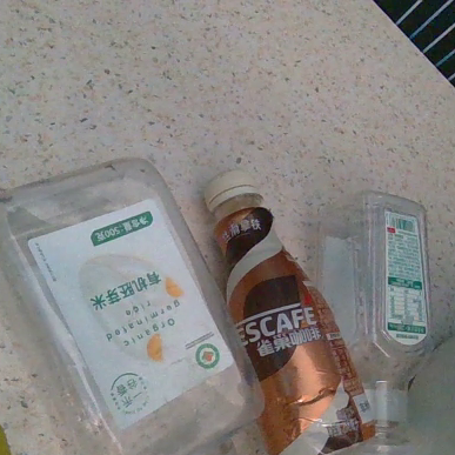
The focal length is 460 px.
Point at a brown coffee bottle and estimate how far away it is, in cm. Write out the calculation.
Position in the image: (287, 354)
Edge pixels: (237, 170), (326, 454)
Size in the image = √((326 - 237)² + (454 - 170)²) = 298 px
True size ≈ 16.0 cm
Distance from the camera = focal length · true size / size in the image = 460 · 16.0 / 298 = 24.7 cm
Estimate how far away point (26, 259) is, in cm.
18.5
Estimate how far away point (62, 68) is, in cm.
26.9
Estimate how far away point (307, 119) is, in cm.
34.4
